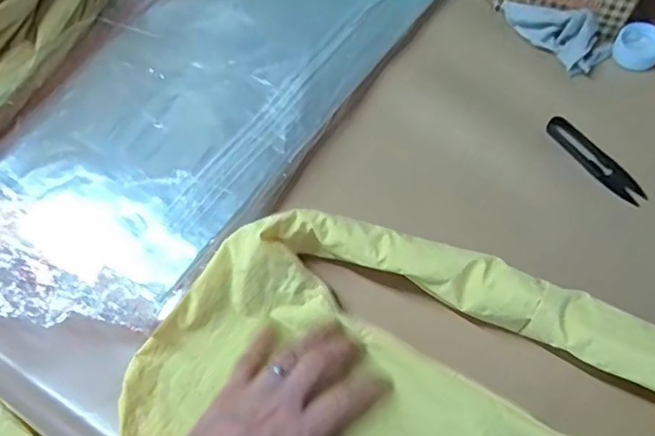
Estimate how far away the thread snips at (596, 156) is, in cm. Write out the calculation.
Opposite edges: (549, 120), (643, 200)
Physical span ≈ 10.4 cm
Span in the image = √((643 − 549)² + (200 − 120)²) = 123 px
Focal length ≈ 530 px
Distance from the camera = focal length × physical span ÷ span in the image = 530 × 10.4 ÷ 123 = 44.8 cm
